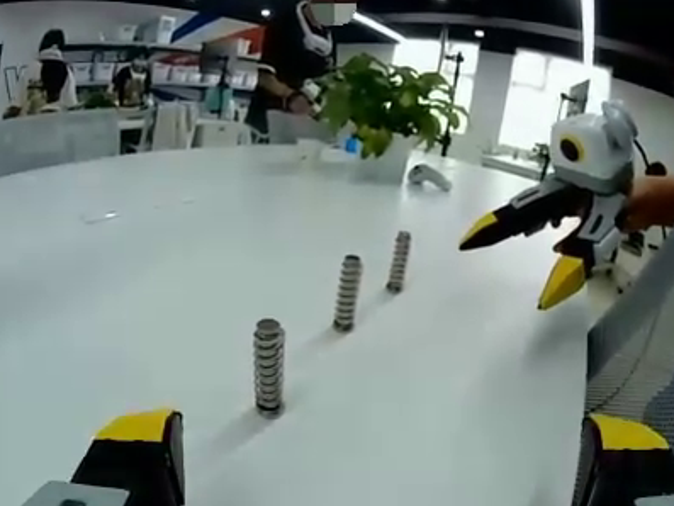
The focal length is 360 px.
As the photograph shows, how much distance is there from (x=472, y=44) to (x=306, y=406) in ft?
18.83

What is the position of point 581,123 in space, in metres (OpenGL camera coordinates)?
(0.208, 0.115, -0.244)

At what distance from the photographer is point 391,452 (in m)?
0.17

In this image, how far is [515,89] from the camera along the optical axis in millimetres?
4300

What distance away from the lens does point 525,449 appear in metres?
0.17

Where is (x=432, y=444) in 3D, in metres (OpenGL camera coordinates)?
(0.049, -0.106, -0.174)

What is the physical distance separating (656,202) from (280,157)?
1021 mm

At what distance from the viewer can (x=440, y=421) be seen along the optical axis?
7.44 inches

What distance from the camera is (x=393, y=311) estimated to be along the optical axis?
1.004 feet

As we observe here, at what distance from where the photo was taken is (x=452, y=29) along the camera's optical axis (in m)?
4.53

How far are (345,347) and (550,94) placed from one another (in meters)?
5.22

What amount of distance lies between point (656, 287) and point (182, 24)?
5189 millimetres

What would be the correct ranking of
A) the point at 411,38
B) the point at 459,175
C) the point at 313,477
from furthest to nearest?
the point at 411,38
the point at 459,175
the point at 313,477

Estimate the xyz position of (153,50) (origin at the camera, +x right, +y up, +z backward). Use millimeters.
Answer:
(-2445, 2521, -3620)

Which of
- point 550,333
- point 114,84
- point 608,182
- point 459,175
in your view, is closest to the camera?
point 608,182

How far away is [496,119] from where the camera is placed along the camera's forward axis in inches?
179.65

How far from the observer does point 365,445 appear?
0.17m

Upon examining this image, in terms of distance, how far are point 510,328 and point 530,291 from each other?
10.9 centimetres

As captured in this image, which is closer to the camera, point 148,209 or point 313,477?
point 313,477

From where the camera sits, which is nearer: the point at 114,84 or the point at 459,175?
the point at 459,175

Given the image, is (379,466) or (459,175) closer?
(379,466)

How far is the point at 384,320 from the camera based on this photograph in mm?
294

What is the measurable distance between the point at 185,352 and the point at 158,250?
18.6cm
